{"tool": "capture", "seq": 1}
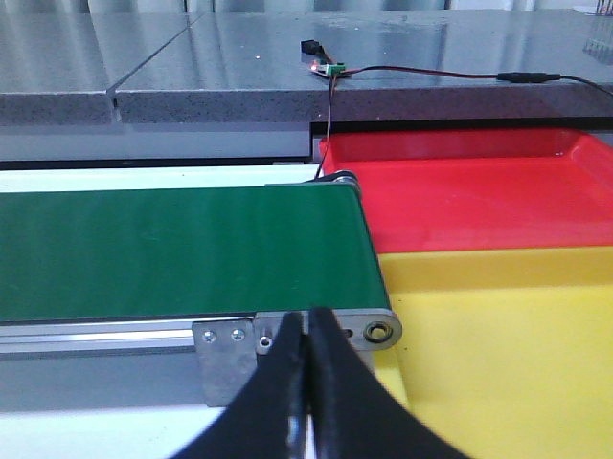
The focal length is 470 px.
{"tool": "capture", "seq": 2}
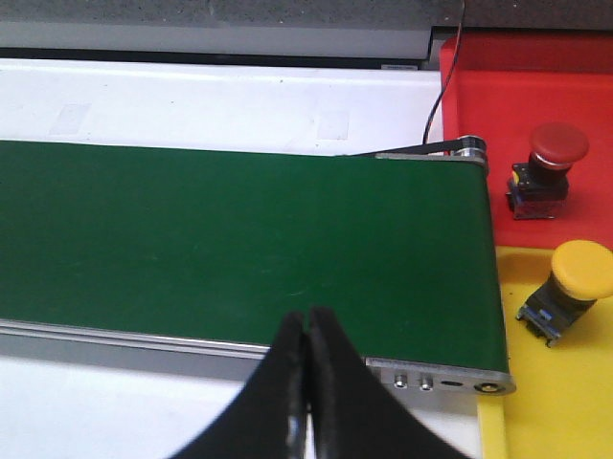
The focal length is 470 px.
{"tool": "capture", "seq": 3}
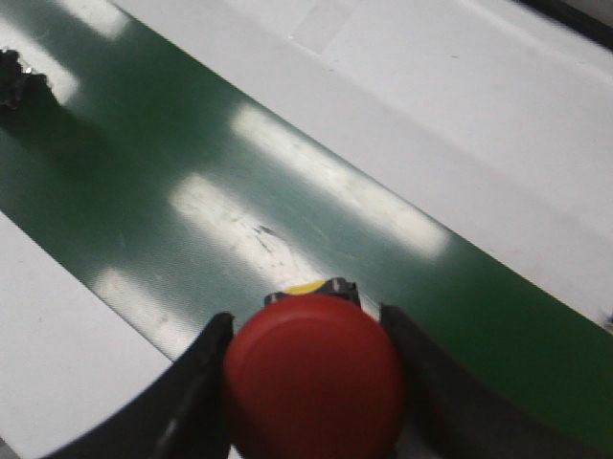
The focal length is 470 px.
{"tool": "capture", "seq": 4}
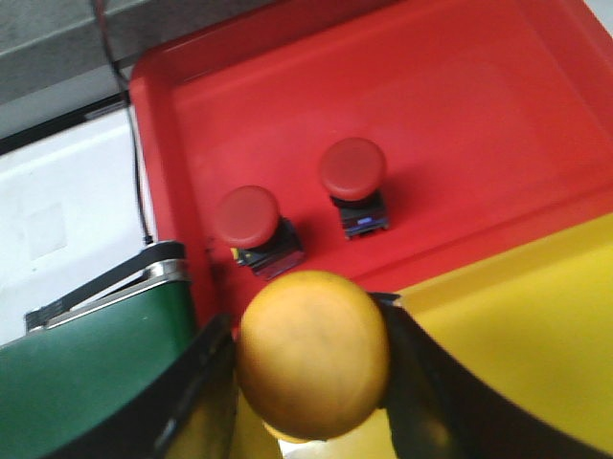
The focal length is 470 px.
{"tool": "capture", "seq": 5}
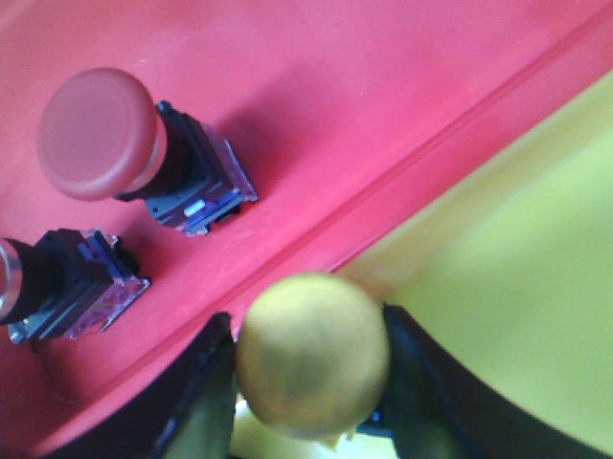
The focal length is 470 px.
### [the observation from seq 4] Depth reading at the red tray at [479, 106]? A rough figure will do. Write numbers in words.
Thirty-five centimetres

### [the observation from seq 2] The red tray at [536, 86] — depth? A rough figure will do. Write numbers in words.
Forty-seven centimetres

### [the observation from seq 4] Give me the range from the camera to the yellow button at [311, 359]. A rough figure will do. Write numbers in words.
Ten centimetres

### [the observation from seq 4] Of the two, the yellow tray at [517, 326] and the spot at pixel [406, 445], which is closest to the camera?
The spot at pixel [406, 445]

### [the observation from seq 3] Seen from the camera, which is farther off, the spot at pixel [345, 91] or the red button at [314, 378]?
The spot at pixel [345, 91]

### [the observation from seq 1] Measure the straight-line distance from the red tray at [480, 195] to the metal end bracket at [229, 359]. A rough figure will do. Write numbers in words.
Thirty-five centimetres

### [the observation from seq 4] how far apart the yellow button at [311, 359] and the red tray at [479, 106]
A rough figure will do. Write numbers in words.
Thirty centimetres

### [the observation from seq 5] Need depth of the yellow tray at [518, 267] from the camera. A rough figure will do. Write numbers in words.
Seventeen centimetres

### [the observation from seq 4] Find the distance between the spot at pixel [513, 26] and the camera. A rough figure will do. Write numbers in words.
Thirty-seven centimetres

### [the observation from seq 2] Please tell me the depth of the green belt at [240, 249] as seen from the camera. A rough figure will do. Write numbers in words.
Thirty-one centimetres

